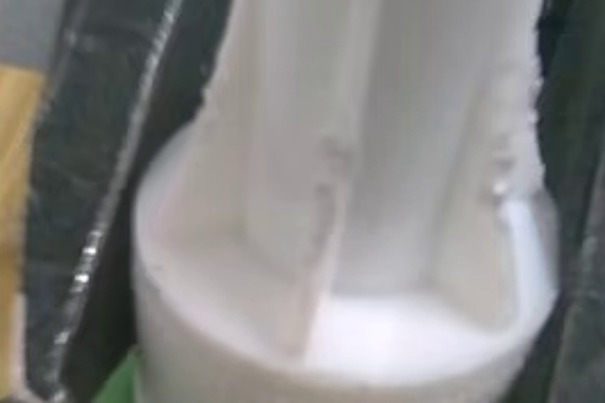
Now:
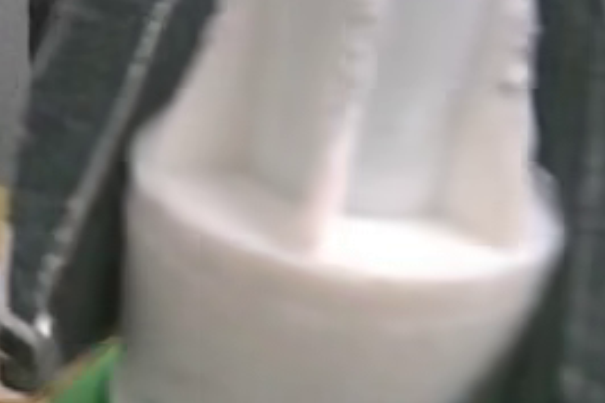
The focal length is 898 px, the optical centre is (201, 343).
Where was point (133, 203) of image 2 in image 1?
moved
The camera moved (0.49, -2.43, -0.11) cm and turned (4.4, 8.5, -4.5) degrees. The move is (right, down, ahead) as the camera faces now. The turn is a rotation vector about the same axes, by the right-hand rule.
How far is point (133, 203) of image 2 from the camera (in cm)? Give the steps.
Match in image 1: it moved, so can't triangulate
Estimated depth ≈ 6.2 cm
